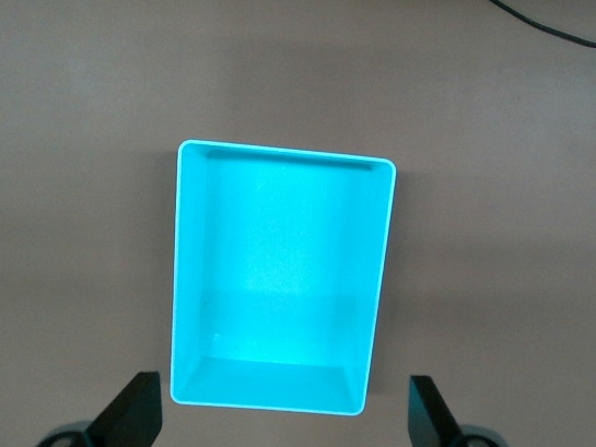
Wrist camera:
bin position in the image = x=375, y=283
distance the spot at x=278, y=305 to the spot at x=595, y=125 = 49.6 cm.
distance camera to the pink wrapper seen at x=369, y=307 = Not in the image.
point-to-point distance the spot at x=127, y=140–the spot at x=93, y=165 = 5.7 cm.
